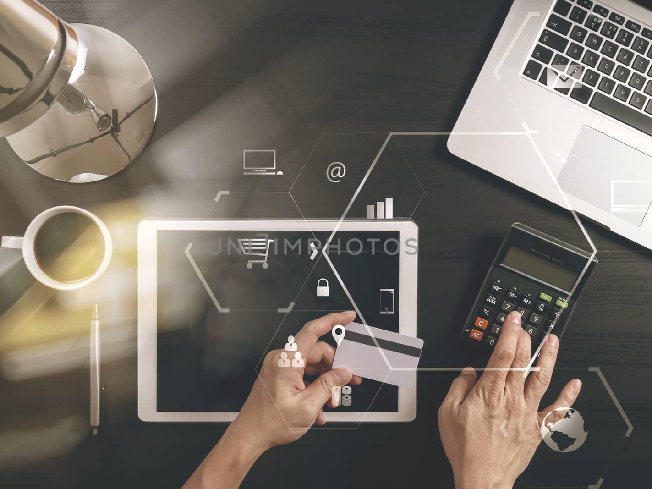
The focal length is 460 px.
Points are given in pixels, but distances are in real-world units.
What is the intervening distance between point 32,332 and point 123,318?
0.15 m

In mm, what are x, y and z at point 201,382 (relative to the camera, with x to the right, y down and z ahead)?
(-194, 215, 705)

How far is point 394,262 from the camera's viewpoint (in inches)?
28.4

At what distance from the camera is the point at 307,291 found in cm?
71

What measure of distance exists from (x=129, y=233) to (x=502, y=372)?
0.61 m

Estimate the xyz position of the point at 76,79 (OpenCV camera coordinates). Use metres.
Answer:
(-0.35, -0.23, 0.62)

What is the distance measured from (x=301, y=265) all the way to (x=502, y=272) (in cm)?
31

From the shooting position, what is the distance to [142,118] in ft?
2.23

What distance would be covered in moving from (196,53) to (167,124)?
120 millimetres

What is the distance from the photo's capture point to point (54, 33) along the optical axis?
1.42ft

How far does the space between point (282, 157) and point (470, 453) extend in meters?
0.54

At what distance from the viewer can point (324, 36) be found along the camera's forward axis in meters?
0.72

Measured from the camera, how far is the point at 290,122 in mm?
724

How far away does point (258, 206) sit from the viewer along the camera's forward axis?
720 millimetres

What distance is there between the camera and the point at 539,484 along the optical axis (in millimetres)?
739

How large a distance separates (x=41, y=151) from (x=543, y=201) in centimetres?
77

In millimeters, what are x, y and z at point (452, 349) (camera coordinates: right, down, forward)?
(200, 167, 732)

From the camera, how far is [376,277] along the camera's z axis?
2.35ft
